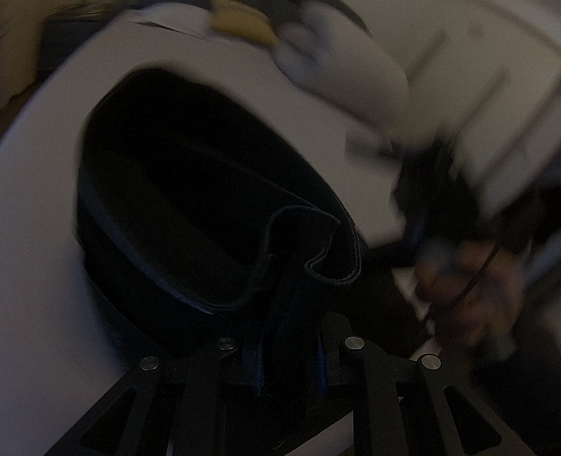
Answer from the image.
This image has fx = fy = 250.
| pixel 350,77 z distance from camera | 81.4 cm |
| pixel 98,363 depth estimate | 17.4 cm |
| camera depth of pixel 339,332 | 8.1 cm |
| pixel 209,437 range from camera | 3.8 cm |
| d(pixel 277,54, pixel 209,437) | 141.7 cm |
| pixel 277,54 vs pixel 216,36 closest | pixel 216,36 |
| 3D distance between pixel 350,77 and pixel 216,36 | 69.9 cm |
